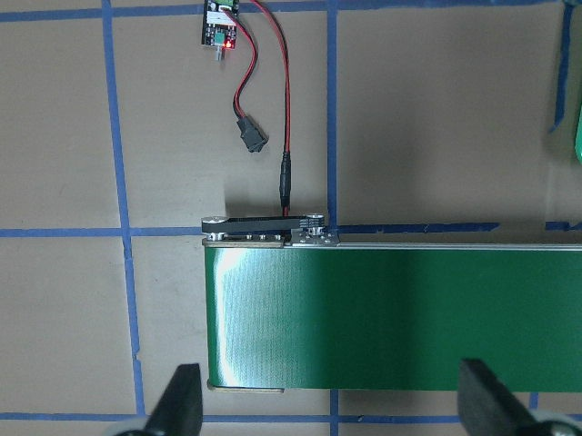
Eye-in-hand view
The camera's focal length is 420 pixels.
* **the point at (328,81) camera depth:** 45 centimetres
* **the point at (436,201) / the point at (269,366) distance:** 25 centimetres
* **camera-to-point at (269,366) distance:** 43 centimetres
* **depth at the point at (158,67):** 46 centimetres
